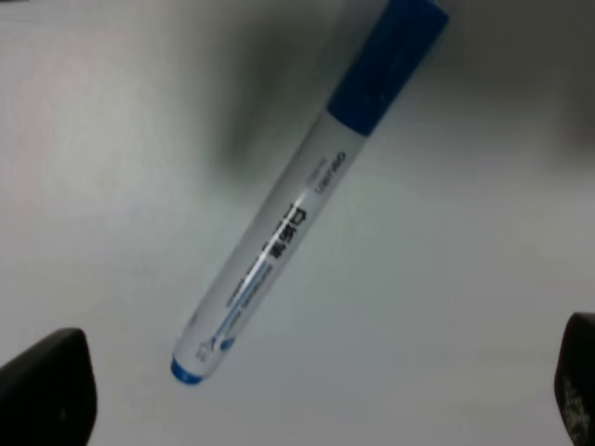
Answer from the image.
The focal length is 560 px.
Relative to the jaws and in their own frame, the pen @ x=288, y=213 is 1cm left, 1cm up and 5cm forward.
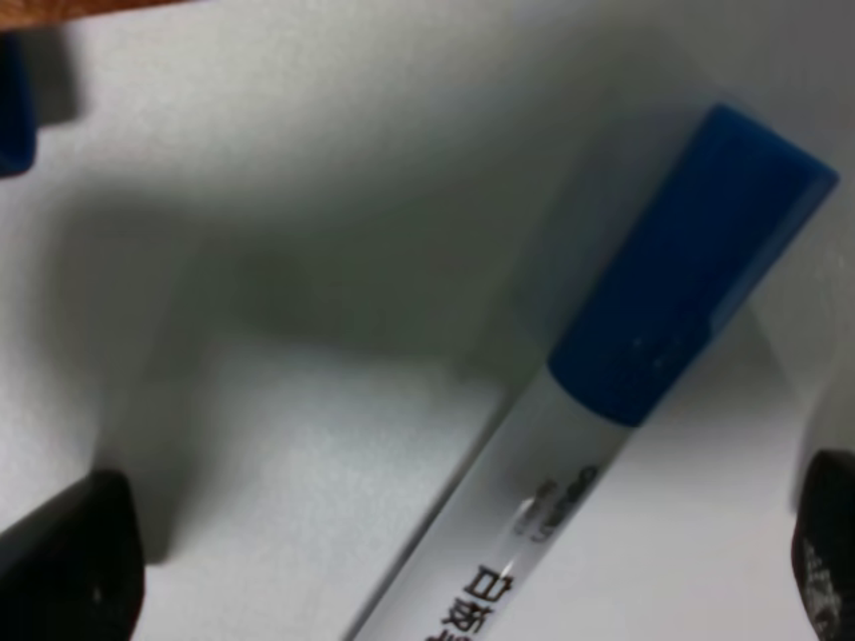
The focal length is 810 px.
Relative to the jaws and in their own frame, the pen @ x=588, y=442 is 2cm right, 2cm up and 1cm back.
